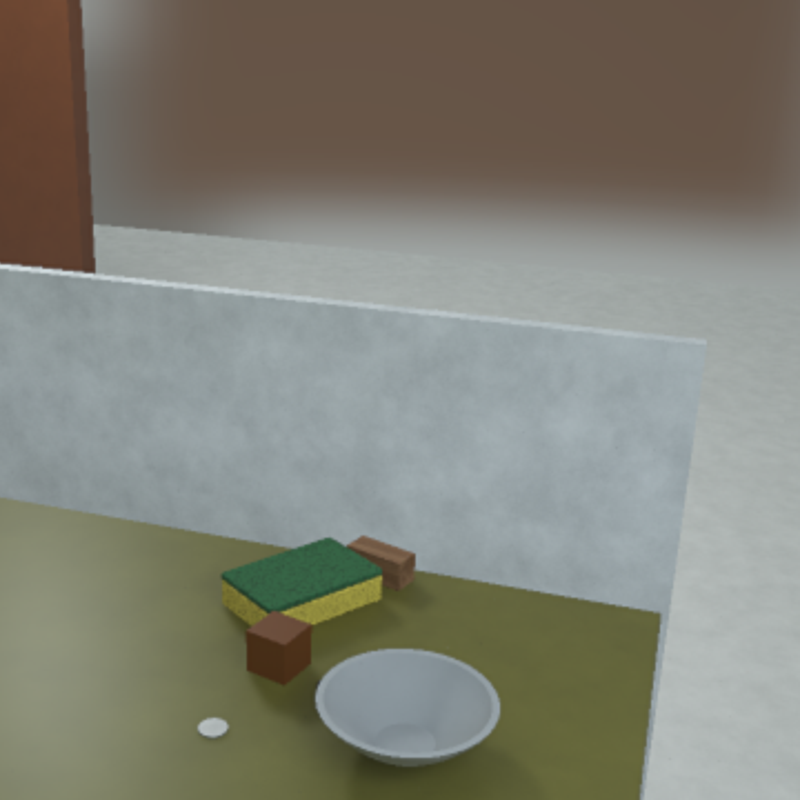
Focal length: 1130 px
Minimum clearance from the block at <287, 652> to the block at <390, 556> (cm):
13.0
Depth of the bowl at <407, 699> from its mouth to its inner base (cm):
3.4
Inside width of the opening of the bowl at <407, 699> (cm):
11.1
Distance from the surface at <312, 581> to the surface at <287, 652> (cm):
10.1
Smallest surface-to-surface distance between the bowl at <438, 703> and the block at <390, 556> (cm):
14.4
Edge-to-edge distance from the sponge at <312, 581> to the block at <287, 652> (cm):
1.1
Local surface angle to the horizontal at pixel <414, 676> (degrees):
45
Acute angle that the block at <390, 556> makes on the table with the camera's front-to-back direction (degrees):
57
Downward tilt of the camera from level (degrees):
20
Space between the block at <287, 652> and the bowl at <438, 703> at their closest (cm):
4.5
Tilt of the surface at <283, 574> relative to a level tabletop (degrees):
0
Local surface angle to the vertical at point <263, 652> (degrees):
1
